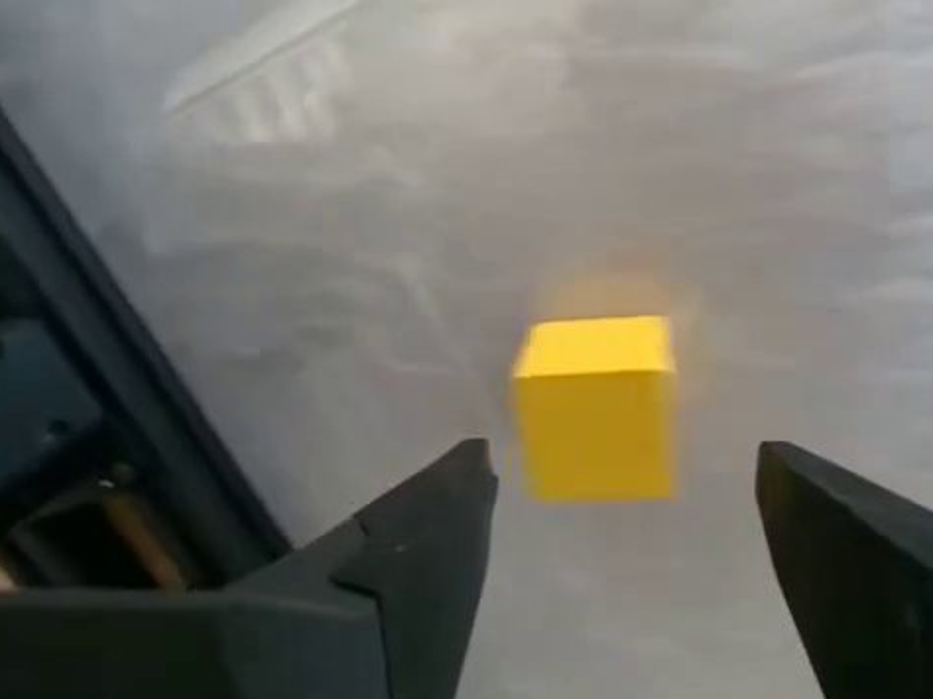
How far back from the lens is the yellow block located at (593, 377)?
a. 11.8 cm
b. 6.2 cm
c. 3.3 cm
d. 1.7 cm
a

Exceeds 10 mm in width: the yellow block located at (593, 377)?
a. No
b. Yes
b

